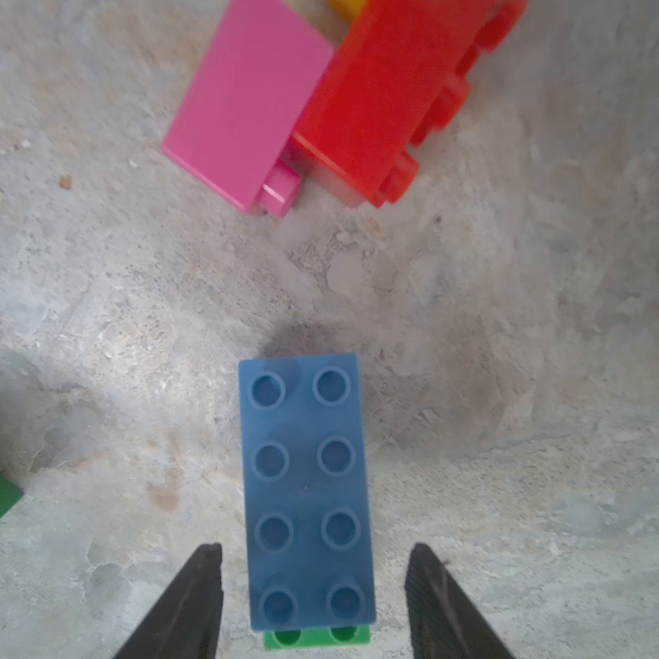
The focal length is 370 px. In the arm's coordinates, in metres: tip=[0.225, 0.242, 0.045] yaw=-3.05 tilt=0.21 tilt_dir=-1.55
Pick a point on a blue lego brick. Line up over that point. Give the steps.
Blue lego brick: pixel (310, 564)
Spot straight below the gripper: (314, 558)
Gap right in the picture ≈ -0.002 m
Gap up in the picture ≈ 0.005 m
Picture right, in the arm's axes = (cos(yaw), sin(yaw)) = (cos(-3.05), sin(-3.05)) = (-0.996, -0.091)
Picture up, in the arm's axes = (-sin(yaw), cos(yaw)) = (0.091, -0.996)
Move = gap right × picture right + gap up × picture up = -0.002 × (-0.996, -0.091) + 0.005 × (0.091, -0.996) = (0.002, -0.005) m
Target = tip + move = (0.225, 0.242) + (0.002, -0.005) = (0.227, 0.237) m
Distance to move = √(0.002² + (-0.005)²) = 0.005 m
Lined up already (within 0.02 m)? 0.005 < 0.02, so yes
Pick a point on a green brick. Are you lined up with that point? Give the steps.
Green brick: pixel (339, 635)
Spot straight below the gripper: (314, 558)
Gap right in the picture ≈ 0.007 m
Gap up in the picture ≈ -0.017 m
Picture right, in the arm's axes = (cos(yaw), sin(yaw)) = (cos(-3.05), sin(-3.05)) = (-0.996, -0.091)
Picture up, in the arm's axes = (-sin(yaw), cos(yaw)) = (0.091, -0.996)
Move = gap right × picture right + gap up × picture up = 0.007 × (-0.996, -0.091) + (-0.017) × (0.091, -0.996) = (-0.009, 0.016) m
Target = tip + move = (0.225, 0.242) + (-0.009, 0.016) = (0.216, 0.258) m
Distance to move = √((-0.009)² + 0.016²) = 0.018 m
Lined up (within 0.02 m)? 0.018 < 0.02, so yes
